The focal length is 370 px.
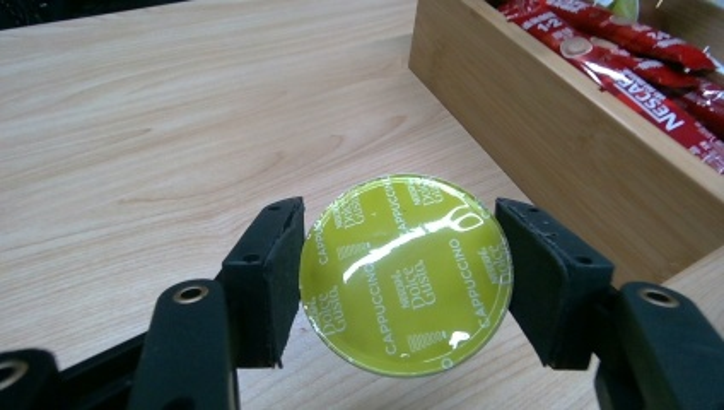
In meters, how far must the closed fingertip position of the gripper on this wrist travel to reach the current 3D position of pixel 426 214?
0.032

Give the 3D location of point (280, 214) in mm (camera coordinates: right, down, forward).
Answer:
(-19, 2, 89)

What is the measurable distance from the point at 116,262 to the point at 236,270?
0.535 feet

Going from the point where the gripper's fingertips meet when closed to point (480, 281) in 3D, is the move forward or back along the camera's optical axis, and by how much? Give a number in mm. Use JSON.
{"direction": "back", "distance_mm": 38}

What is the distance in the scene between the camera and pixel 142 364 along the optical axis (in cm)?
5.1

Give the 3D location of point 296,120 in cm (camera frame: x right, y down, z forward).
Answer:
(-4.7, -6.0, 26.3)

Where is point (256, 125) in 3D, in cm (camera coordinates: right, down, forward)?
(-7.3, -5.6, 25.8)

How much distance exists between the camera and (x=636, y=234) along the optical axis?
17.1cm

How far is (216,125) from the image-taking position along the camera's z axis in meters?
0.256

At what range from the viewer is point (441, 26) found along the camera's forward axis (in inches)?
9.86

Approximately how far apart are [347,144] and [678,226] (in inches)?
7.06

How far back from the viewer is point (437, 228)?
3.17 inches

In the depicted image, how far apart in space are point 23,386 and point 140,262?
0.529 feet

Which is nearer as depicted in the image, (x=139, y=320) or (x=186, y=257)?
(x=139, y=320)

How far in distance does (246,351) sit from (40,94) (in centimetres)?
30.5

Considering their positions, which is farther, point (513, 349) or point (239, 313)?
point (513, 349)

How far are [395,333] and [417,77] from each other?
265mm

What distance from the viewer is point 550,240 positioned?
76 millimetres

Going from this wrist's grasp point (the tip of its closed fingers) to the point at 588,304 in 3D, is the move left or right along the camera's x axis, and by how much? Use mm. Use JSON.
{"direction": "right", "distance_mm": 32}

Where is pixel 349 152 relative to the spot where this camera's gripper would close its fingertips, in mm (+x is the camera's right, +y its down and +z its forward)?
(-18, -42, 133)

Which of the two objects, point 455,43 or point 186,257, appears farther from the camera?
point 455,43

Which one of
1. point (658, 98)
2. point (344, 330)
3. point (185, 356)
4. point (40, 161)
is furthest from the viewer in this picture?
point (40, 161)

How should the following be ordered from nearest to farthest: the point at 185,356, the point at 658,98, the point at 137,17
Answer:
the point at 185,356
the point at 658,98
the point at 137,17

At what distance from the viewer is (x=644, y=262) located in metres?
0.171

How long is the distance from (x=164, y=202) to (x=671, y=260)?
10.14 inches

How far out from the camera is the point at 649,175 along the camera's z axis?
15.6 centimetres

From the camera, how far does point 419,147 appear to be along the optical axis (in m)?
0.253
